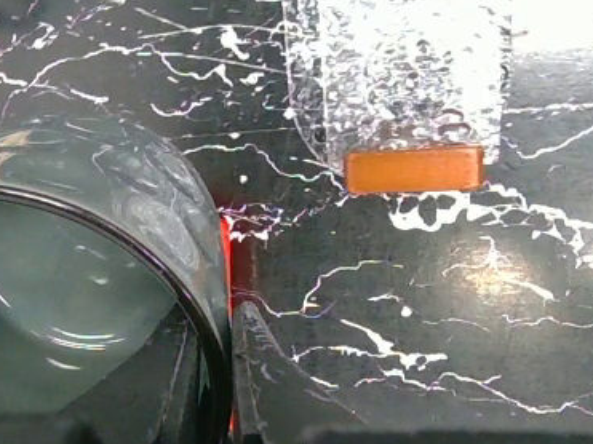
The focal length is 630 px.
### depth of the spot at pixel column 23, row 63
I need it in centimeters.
39.9 cm

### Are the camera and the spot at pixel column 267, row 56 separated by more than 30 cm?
Yes

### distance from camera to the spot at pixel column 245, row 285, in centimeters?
39.9 cm

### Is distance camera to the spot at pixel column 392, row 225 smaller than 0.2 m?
No

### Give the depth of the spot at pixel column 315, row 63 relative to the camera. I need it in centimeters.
35.9 cm

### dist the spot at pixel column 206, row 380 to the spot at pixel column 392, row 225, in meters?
0.265 m

